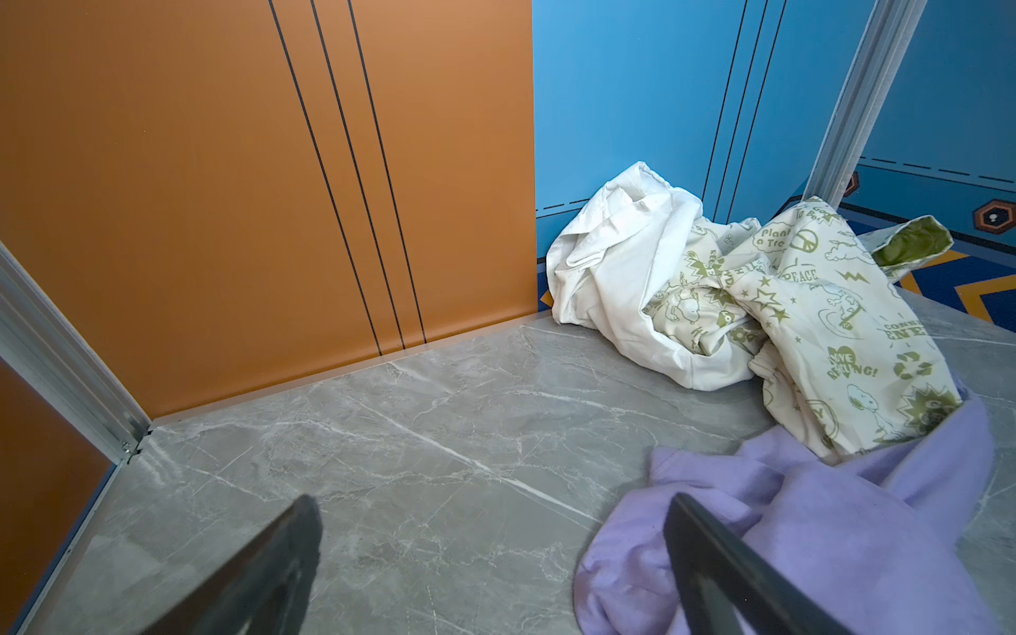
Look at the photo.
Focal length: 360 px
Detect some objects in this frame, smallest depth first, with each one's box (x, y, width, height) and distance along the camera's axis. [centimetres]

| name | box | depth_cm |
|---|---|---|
| purple cloth | [574, 386, 425, 249] | 23.7 |
| white printed cloth | [547, 164, 413, 298] | 36.8 |

